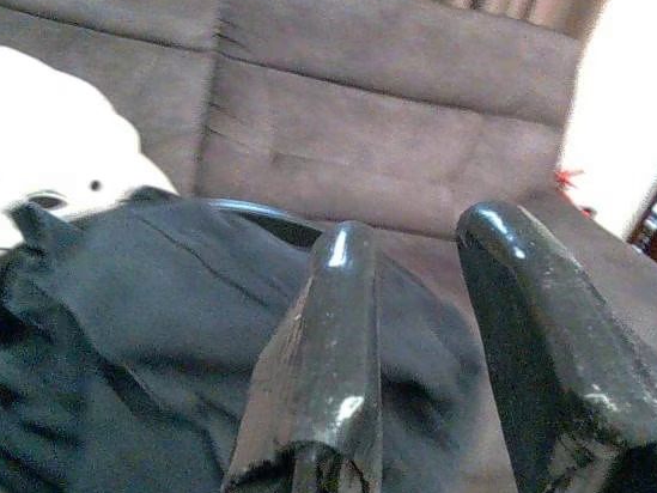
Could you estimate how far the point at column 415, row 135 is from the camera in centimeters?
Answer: approx. 104.7 cm
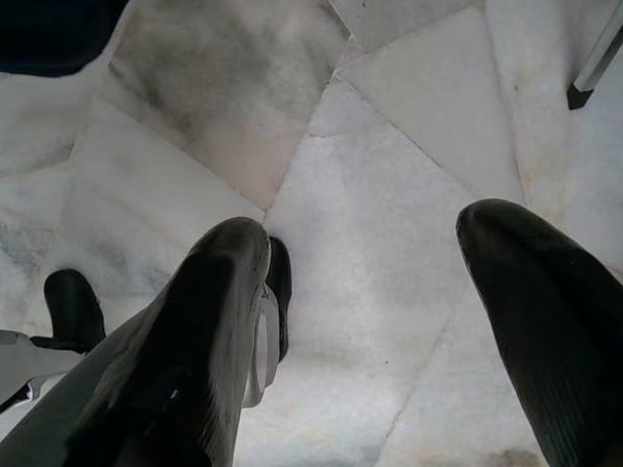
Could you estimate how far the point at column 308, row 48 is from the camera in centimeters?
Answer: approx. 57.7 cm
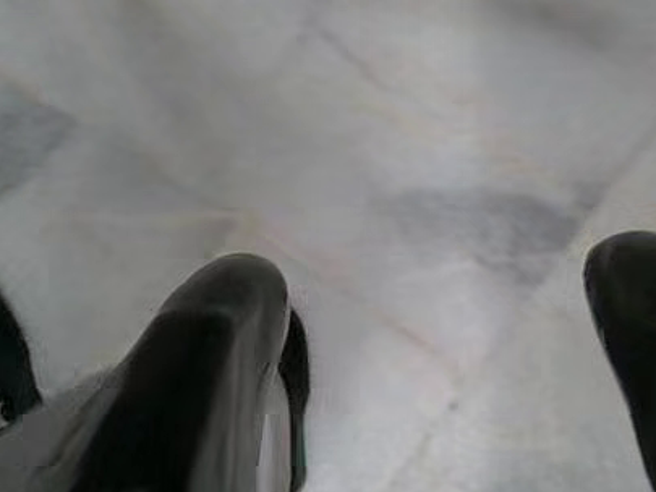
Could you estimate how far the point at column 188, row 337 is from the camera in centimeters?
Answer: approx. 7.3 cm
